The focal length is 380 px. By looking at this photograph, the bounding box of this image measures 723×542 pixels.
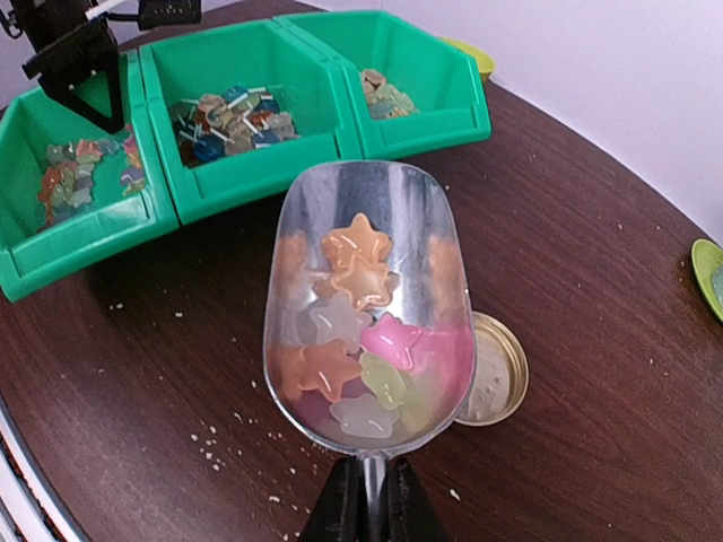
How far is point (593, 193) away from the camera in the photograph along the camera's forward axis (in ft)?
1.360

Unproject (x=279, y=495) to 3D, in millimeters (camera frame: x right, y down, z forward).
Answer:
(-52, 135, 197)

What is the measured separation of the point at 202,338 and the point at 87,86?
0.746 feet

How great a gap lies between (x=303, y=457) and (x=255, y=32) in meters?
0.337

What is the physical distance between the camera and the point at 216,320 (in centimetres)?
25.4

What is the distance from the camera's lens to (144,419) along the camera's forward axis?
205mm

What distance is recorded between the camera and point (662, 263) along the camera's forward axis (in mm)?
369

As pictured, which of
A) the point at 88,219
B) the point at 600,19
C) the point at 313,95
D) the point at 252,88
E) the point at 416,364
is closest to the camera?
the point at 416,364

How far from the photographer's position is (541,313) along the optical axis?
0.301 meters

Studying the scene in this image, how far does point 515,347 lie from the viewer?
268mm

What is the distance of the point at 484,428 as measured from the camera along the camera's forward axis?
239 millimetres

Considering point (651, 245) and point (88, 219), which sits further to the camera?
point (651, 245)

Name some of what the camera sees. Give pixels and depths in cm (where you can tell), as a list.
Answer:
- small round gold-rimmed container [499,370]: 26.3 cm
- clear scoop [367,305]

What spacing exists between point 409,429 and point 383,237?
6.0 cm

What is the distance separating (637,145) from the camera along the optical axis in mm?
455

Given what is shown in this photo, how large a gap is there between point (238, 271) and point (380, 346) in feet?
0.671

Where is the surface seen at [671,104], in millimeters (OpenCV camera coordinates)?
(427, -230, 385)

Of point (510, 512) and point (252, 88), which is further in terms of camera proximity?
point (252, 88)
